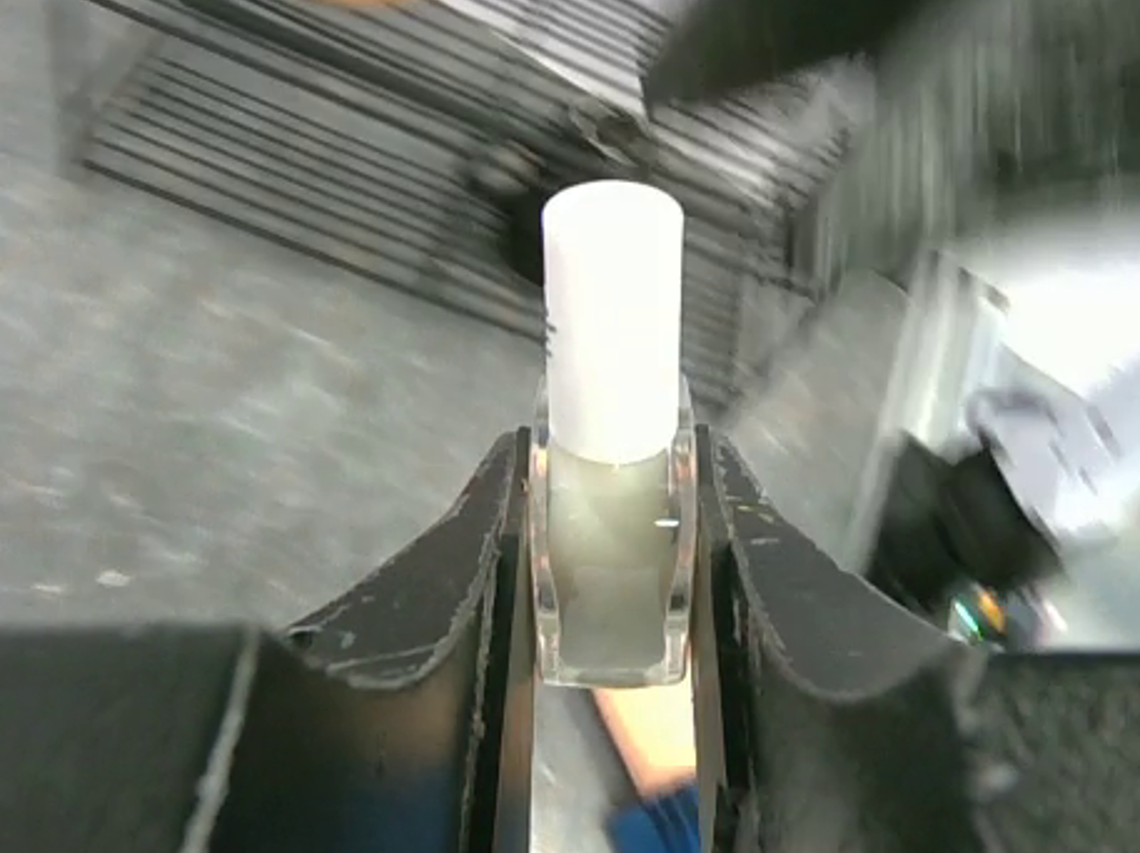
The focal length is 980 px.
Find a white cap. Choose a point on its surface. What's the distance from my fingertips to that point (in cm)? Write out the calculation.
Where the fingertips would meet: at (622, 452), depth ≈ 14.9 cm
White cap: at (609, 233), depth ≈ 10.3 cm
Ahead = object depth - fingertip depth = 10.3 - 14.9 = -4.6 cm
Right of the fingertips ≈ -0.1 cm
Down from the fingertips ≈ -2.9 cm
Distance = √(ahead² + right² + down²) = √((-4.6)² + (-0.1)² + (-2.9)²) = 5.4 cm
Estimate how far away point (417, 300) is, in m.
0.616
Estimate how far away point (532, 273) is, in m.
0.642
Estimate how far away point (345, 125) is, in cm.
66.7
